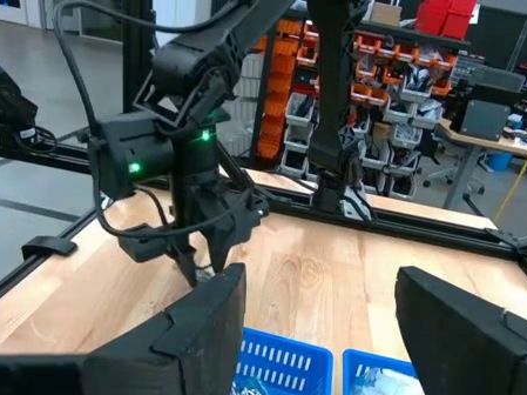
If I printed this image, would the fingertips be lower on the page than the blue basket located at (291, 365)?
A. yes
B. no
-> B
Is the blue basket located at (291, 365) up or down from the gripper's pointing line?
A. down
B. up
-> A
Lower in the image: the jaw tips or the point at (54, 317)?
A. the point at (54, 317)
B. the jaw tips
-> A
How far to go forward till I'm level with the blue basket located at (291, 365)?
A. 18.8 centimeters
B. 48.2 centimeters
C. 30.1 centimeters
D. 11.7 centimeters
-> A
